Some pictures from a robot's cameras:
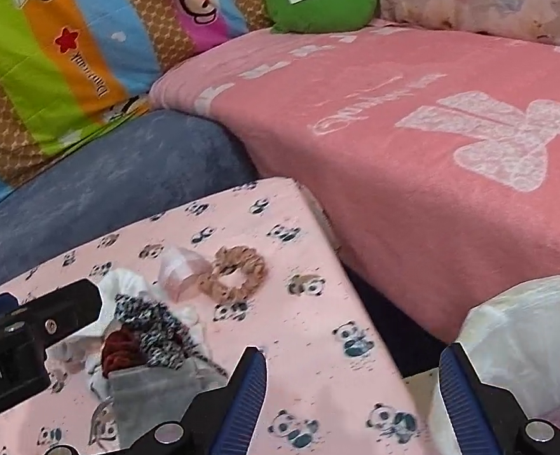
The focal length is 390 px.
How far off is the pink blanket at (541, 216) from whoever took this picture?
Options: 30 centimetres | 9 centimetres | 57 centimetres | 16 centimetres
30 centimetres
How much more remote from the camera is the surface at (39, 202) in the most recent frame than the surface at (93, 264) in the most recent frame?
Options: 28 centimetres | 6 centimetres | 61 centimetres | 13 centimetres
28 centimetres
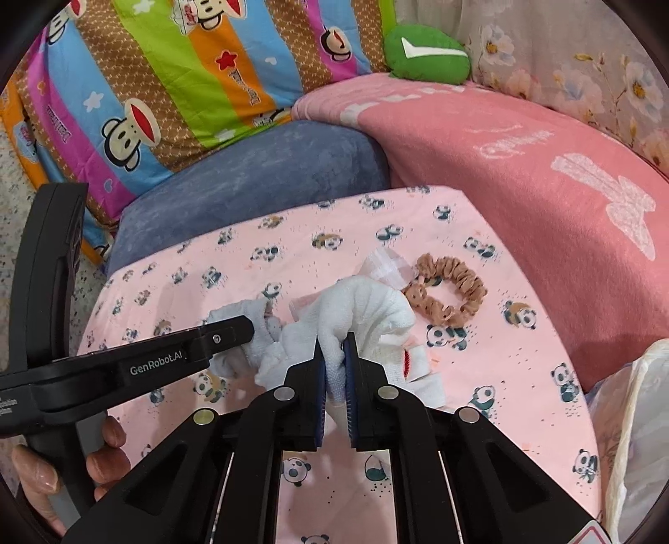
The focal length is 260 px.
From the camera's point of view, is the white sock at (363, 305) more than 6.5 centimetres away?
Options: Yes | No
Yes
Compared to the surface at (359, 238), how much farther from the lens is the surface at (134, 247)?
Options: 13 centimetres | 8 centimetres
13 centimetres
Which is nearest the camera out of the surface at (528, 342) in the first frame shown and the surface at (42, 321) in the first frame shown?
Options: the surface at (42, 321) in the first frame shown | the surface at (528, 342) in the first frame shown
the surface at (42, 321) in the first frame shown
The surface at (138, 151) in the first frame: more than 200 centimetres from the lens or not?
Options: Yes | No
No
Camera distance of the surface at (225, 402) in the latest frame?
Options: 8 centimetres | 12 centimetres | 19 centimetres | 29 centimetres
19 centimetres
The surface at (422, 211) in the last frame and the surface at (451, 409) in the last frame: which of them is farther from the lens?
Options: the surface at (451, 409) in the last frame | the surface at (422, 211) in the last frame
the surface at (422, 211) in the last frame
